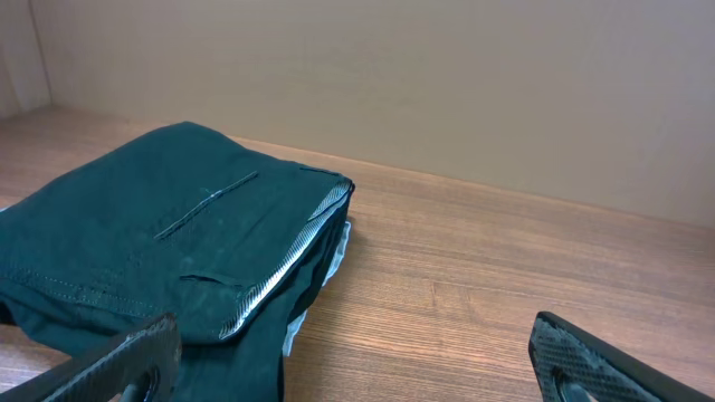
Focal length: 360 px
Looking at the image, how far left or right of the fingertips is the long dark cloth garment near (187,228)? 0.132 metres left
What's the forward offset of the long dark cloth garment near (187,228) from the fingertips along the tool axis? 0.172 metres
